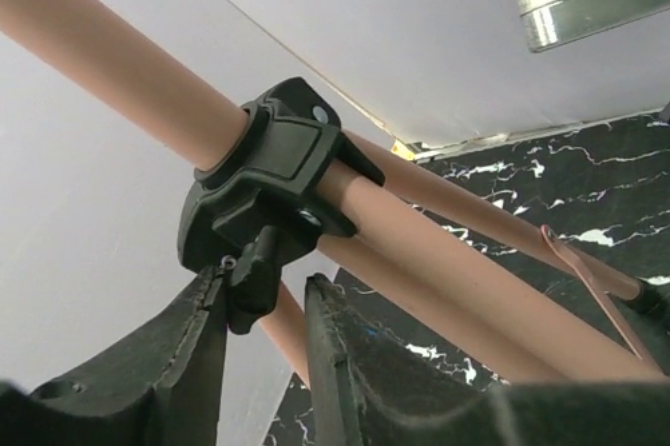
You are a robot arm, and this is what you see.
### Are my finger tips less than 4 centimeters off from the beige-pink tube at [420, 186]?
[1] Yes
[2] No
[2] No

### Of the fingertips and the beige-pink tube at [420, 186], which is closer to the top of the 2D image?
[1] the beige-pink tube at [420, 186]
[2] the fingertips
[1] the beige-pink tube at [420, 186]

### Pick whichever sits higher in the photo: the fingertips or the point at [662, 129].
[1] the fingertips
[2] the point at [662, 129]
[2] the point at [662, 129]

